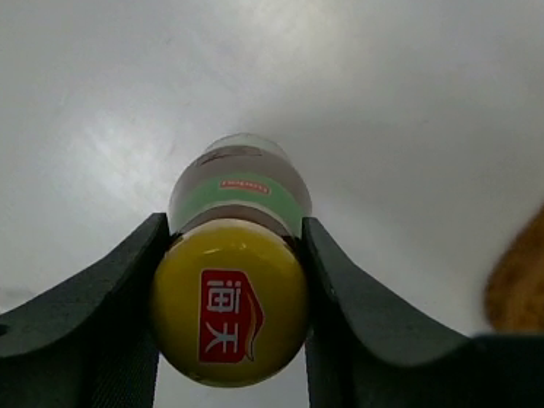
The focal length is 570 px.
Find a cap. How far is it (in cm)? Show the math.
Position in the image: (228, 296)
Opposite edges: (229, 219), (229, 385)
Size in pixels = 385 - 219 = 166 px
Actual size ≈ 3.2 cm
Depth = focal length · actual size / size in pixels = 570 · 3.2 / 166 = 11.0 cm
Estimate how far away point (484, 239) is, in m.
0.369
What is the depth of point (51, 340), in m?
0.070
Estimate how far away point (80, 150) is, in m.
0.371
